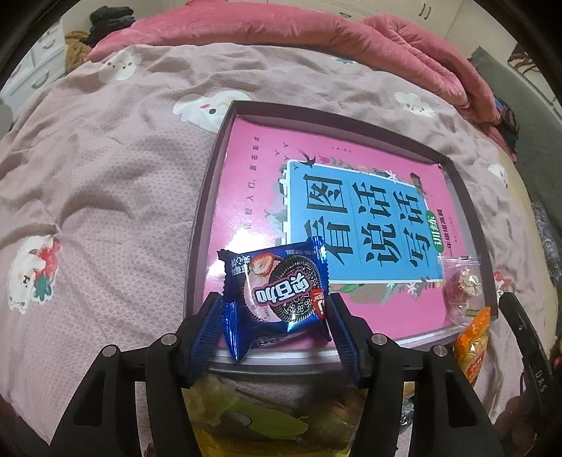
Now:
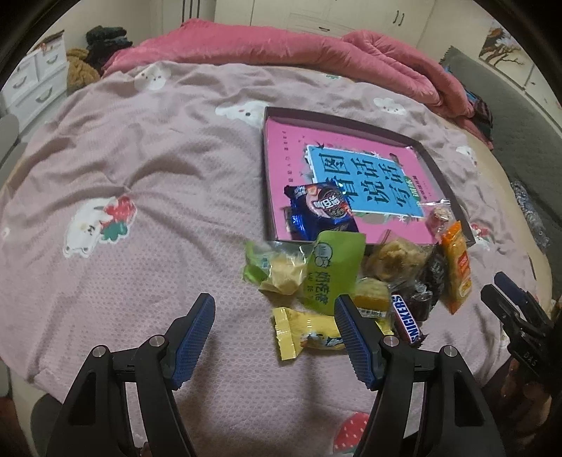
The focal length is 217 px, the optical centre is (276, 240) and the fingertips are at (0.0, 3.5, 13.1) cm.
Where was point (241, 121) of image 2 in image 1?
[195, 124]
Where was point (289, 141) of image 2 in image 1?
[260, 153]
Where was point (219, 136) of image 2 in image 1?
[158, 152]
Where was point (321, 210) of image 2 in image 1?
[268, 307]
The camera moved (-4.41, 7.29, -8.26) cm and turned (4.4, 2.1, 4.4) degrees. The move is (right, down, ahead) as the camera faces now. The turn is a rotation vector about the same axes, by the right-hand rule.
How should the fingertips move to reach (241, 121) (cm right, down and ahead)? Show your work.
Same point in image 1: (195, 124)
Lens distortion: too large to triangulate
Depth ≈ 25.8 cm
Right of the camera ≈ -4.7 cm
Down from the camera ≈ -16.0 cm
From the fingertips = (right, down, depth) − fingertips = (-4.7, -16.0, 25.8) − (0.0, 3.5, 13.1) = (-4.7, -19.5, 12.7) cm
Between the fingers? no
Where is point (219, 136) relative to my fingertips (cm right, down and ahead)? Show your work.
Same point in image 1: (158, 152)
Lens distortion: too large to triangulate
Depth ≈ 24.3 cm
Right of the camera ≈ -7.2 cm
Down from the camera ≈ -13.0 cm
From the fingertips = (right, down, depth) − fingertips = (-7.2, -13.0, 24.3) − (0.0, 3.5, 13.1) = (-7.2, -16.5, 11.2) cm
Between the fingers? no
